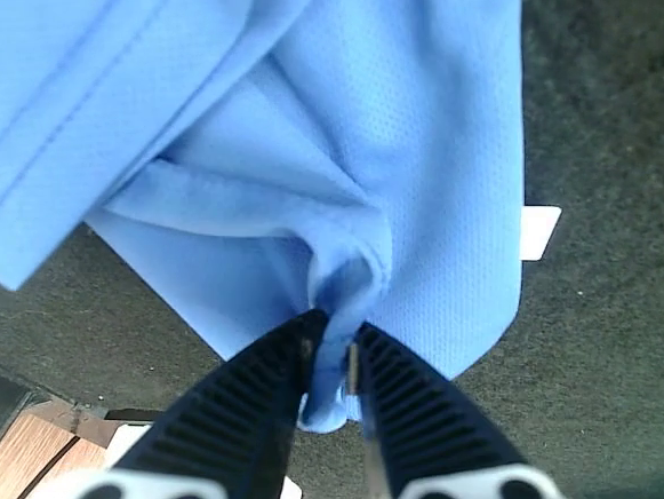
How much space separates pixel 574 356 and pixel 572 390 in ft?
0.07

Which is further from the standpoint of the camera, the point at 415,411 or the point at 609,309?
the point at 609,309

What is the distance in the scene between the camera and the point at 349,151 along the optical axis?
127mm

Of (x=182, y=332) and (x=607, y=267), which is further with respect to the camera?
(x=182, y=332)

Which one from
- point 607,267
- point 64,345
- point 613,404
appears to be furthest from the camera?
point 64,345

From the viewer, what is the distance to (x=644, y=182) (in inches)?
4.97

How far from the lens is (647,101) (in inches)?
4.45

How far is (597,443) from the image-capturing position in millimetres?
208

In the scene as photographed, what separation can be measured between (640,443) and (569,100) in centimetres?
15.4

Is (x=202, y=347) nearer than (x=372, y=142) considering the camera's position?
No

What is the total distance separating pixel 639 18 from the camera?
0.10 metres

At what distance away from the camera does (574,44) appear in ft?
0.35

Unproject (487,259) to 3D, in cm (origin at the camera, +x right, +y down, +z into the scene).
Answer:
(4.0, 0.2, 13.3)

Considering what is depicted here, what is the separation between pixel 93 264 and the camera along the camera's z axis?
0.626 ft

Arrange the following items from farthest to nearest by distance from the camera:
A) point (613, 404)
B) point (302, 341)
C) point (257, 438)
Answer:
point (613, 404), point (302, 341), point (257, 438)

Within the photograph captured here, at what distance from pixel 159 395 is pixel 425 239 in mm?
171

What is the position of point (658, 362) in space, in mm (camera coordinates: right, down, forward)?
(107, 37, 169)

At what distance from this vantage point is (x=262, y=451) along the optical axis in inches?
3.51

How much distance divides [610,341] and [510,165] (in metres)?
0.08

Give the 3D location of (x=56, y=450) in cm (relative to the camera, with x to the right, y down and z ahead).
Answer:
(-15.4, 11.2, 29.3)

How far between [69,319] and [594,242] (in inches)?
7.85

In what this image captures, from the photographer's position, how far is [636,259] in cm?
14.2

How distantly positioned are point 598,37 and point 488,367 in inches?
4.68
